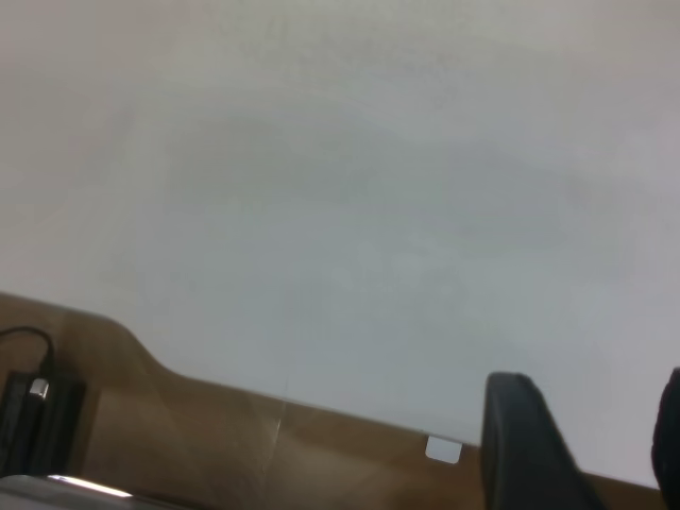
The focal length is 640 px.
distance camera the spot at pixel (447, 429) ~15.4 inches
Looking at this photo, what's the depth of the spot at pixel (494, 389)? ~4.7 inches
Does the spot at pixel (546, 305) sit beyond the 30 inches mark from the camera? No
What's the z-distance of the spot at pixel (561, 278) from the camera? ~16.3 inches
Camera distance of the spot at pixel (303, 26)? ~18.5 inches
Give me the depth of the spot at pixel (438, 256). ~16.5 inches
